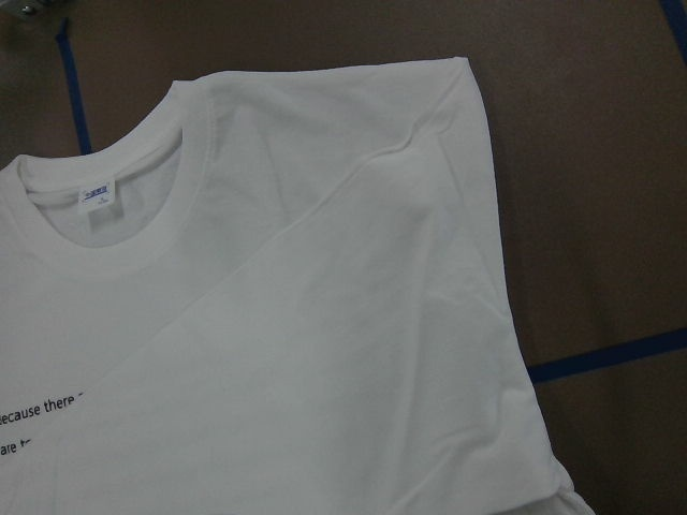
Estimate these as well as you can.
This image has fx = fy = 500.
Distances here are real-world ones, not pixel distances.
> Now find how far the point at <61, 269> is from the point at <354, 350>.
It's about 24.1 cm.
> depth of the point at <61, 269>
It's roughly 38.3 cm from the lens.
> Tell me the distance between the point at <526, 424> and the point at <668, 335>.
Approximately 8.9 cm.
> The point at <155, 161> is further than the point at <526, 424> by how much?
It's 9.5 cm farther away.
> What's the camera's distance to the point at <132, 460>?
It's about 34.8 cm away.
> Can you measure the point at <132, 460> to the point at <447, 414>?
Approximately 22.3 cm.
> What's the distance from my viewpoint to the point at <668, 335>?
Roughly 26.5 cm from the viewpoint.
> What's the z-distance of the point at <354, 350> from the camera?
Estimated at 30.9 cm.
